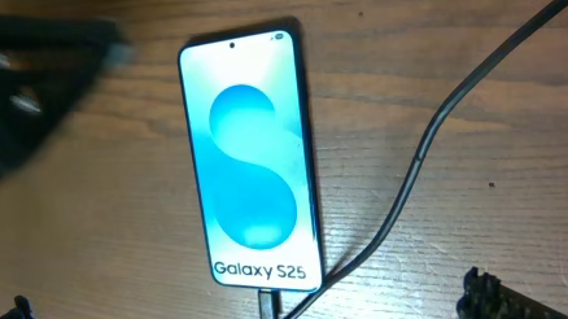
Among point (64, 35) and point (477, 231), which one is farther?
point (477, 231)

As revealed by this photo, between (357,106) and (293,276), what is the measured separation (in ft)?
0.360

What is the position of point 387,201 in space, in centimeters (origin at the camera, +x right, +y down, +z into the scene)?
(5.7, 2.4, 24.6)

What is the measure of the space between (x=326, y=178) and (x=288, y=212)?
3.0 centimetres

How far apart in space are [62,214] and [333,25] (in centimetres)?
24.6

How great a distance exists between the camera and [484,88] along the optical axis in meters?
0.222

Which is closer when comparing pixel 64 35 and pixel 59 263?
pixel 64 35

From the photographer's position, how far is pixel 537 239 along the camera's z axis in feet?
0.752

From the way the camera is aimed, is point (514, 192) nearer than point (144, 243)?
Yes

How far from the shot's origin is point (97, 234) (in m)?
0.308

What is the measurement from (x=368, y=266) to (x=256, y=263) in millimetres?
69

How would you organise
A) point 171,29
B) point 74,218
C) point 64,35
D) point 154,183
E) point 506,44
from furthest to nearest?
point 74,218
point 154,183
point 171,29
point 506,44
point 64,35

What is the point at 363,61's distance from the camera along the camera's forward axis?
0.767 ft

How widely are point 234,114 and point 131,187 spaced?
100mm

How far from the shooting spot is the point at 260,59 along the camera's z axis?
23.9cm

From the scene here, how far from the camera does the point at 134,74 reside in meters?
0.272

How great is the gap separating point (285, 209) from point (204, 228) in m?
0.061

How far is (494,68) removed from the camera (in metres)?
0.219

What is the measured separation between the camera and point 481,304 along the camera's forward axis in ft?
0.300

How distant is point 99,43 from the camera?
0.188m

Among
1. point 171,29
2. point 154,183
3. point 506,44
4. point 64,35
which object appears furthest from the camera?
point 154,183

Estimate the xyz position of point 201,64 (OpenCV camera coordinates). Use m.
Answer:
(-0.050, -0.057, 0.250)

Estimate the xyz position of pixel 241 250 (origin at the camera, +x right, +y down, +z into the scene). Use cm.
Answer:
(-2.8, 5.9, 26.8)
